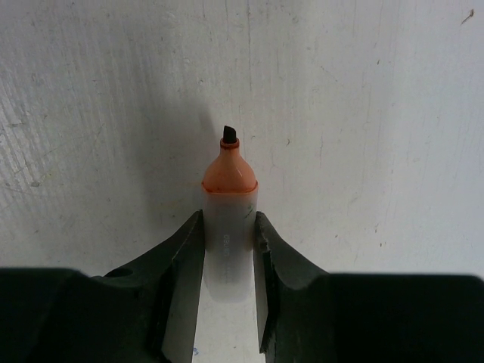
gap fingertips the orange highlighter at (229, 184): 32 mm.
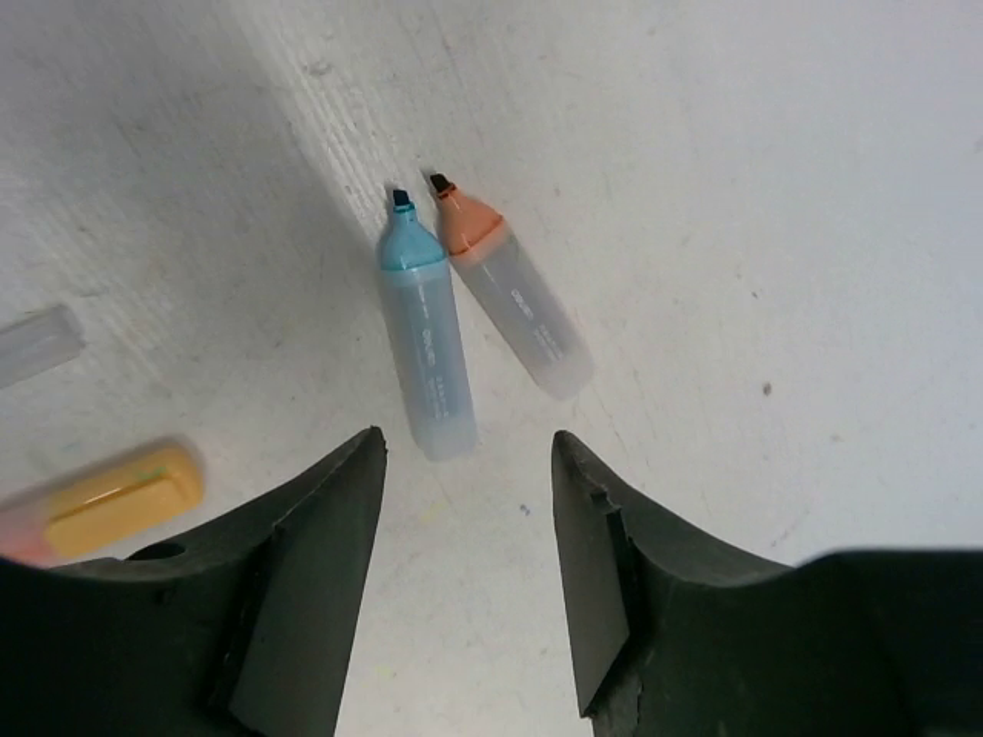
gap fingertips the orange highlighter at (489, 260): 83 mm.
